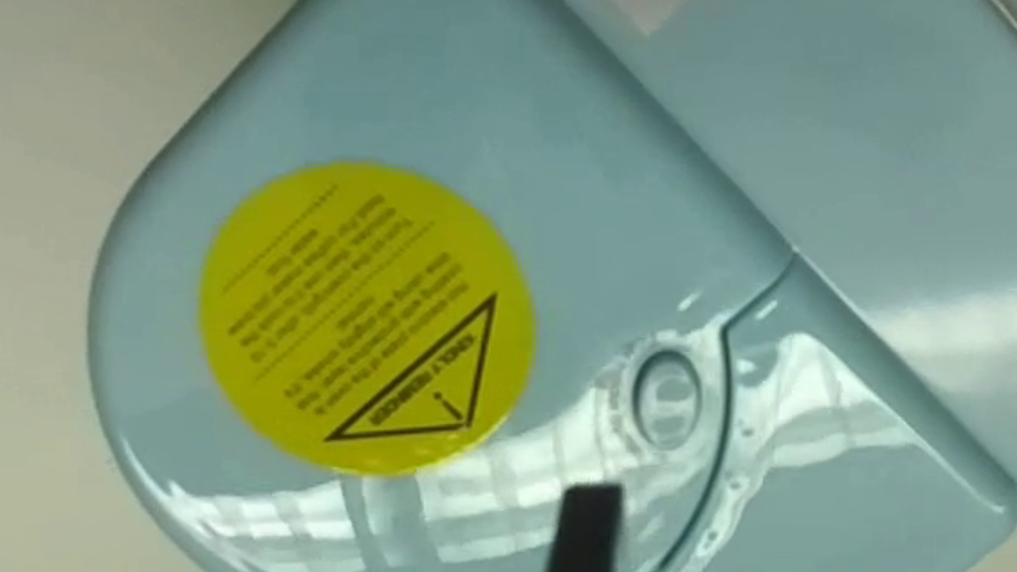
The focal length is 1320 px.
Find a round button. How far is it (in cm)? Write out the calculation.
Location: (668, 399)
Edges: (667, 349), (667, 450)
Apparent size = 450 − 349 = 101 px
Physical size ≈ 2.1 cm
Depth = focal length × physical size / apparent size = 1320 × 2.1 / 101 = 27.4 cm
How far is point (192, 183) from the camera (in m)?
0.246
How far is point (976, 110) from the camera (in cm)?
24.9
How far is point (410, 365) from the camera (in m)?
0.261
